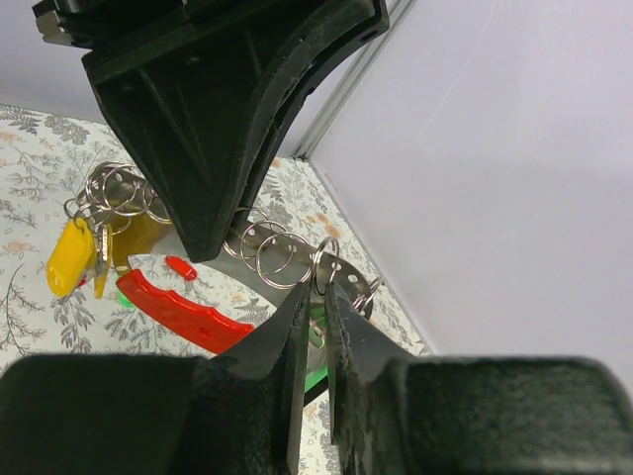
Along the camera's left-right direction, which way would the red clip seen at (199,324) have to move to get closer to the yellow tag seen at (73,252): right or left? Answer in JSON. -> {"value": "left"}
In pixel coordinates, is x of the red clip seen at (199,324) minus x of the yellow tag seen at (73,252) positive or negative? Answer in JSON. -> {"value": "positive"}
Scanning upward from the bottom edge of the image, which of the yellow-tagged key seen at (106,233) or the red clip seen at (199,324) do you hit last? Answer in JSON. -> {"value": "the yellow-tagged key"}
